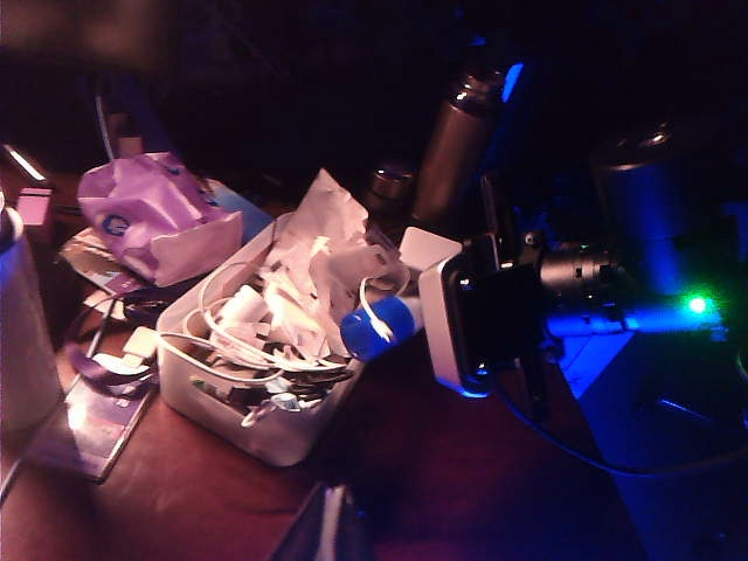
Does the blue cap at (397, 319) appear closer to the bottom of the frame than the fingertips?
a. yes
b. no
b.

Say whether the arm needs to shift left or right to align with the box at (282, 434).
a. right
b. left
b.

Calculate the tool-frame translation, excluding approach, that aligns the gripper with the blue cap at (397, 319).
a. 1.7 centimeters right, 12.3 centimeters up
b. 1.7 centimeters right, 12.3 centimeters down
b.

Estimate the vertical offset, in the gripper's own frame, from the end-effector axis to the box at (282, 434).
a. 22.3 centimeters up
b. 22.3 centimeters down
b.

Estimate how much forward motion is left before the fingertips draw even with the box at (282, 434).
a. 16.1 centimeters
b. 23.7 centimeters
b.

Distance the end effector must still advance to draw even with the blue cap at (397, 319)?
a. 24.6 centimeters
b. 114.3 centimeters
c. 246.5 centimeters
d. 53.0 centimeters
a.

